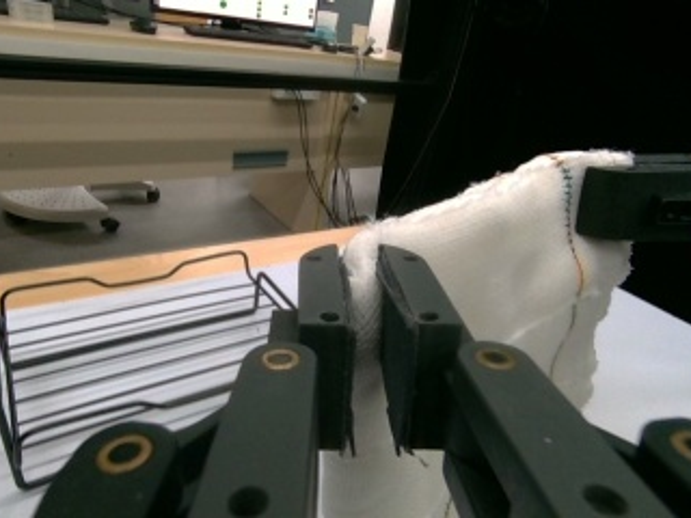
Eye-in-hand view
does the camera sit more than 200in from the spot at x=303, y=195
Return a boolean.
false
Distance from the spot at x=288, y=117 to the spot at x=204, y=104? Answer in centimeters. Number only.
31
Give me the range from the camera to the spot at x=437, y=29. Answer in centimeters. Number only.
144
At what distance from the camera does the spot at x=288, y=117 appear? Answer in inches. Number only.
64
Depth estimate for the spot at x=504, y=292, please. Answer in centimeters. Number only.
16
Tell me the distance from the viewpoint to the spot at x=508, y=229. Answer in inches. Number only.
6
